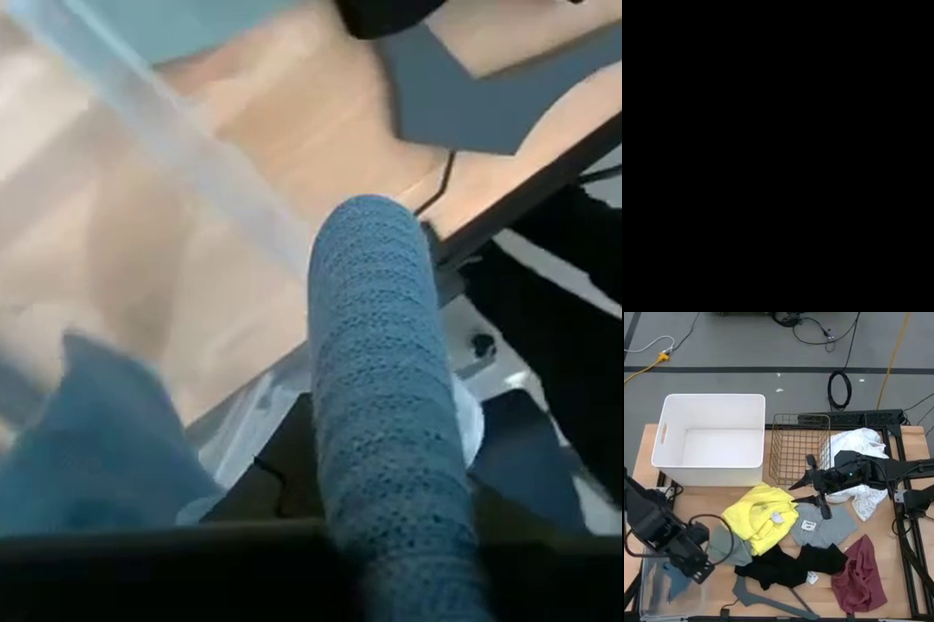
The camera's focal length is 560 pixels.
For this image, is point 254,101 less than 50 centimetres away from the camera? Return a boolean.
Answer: True
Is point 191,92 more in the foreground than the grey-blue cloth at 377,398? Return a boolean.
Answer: False
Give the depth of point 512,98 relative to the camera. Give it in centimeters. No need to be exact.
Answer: 29 centimetres.
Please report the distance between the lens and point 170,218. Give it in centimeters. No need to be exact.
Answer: 30 centimetres.
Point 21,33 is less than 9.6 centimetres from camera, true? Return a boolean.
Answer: False
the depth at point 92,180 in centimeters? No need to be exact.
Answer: 28 centimetres.
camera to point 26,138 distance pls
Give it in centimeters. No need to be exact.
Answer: 26 centimetres.
